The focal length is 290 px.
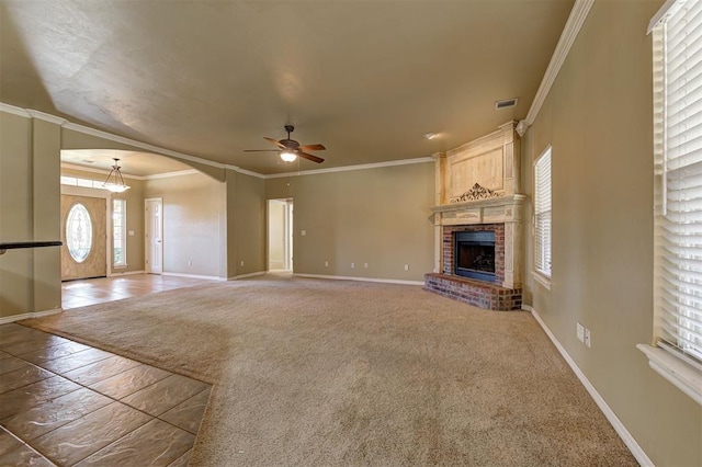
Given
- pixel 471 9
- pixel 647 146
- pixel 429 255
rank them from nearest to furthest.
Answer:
pixel 647 146 < pixel 471 9 < pixel 429 255

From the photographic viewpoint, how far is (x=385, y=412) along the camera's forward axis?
182 cm

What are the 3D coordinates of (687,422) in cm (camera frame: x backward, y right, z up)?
(-110, 128, -72)

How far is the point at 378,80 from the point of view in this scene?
3.12 m

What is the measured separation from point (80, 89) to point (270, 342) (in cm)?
357

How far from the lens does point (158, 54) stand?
266cm

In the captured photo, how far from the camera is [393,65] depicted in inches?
112

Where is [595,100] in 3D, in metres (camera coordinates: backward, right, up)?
(-1.96, 1.65, 0.90)

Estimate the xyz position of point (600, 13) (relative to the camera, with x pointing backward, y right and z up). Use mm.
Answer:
(-1849, 1592, 1403)

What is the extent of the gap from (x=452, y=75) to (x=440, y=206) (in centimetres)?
298

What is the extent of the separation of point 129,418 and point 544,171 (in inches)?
179

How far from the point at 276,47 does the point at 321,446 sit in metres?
3.01

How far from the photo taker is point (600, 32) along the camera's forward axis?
1.86 m

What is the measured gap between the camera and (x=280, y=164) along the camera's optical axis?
274 inches

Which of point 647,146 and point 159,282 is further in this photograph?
point 159,282

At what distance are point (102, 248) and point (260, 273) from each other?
13.3 feet

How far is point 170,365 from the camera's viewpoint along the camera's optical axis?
2504 mm

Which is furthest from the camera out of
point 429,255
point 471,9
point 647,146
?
point 429,255

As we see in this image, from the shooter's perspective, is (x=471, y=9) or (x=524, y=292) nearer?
(x=471, y=9)

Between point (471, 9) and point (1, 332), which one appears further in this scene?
point (1, 332)

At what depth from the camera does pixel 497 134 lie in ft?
15.5

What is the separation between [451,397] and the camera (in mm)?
1988

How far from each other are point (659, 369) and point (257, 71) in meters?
3.61
